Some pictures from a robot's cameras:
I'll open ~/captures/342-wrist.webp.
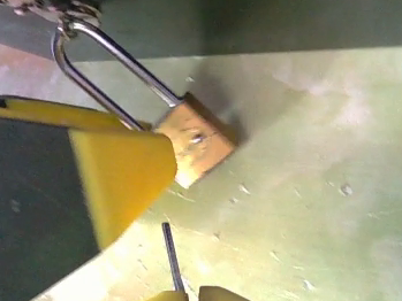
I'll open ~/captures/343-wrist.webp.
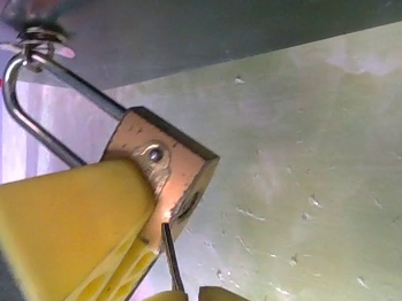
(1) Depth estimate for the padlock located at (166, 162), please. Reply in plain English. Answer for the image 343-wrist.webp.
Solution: Relative to the camera, the padlock located at (166, 162) sits at a depth of 110 mm.
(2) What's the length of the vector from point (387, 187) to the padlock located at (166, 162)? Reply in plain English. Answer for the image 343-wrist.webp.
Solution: A string stretched from point (387, 187) to the padlock located at (166, 162) would measure 55 mm.
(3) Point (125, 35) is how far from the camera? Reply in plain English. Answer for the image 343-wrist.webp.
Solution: The camera is separated from point (125, 35) by 132 mm.
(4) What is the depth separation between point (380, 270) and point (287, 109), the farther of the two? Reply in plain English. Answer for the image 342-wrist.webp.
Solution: Point (287, 109) sits deeper in the scene than point (380, 270), by 28 mm.
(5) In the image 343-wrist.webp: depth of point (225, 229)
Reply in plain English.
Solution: The estimated depth of point (225, 229) from the camera is 173 mm.
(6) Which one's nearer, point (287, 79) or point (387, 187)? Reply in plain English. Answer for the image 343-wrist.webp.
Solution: Looking at point (287, 79) and point (387, 187), what sits nearer the lens is point (387, 187).
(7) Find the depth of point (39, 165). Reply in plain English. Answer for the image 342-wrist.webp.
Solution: Point (39, 165) has a depth from the camera of 112 mm.
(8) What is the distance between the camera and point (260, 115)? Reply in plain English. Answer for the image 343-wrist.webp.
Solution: The distance from the camera to point (260, 115) is 155 mm.
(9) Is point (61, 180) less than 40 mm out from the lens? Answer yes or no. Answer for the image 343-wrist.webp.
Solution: No.
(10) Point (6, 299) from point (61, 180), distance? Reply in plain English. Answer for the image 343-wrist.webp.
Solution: The vector from point (6, 299) to point (61, 180) has a length of 29 mm.
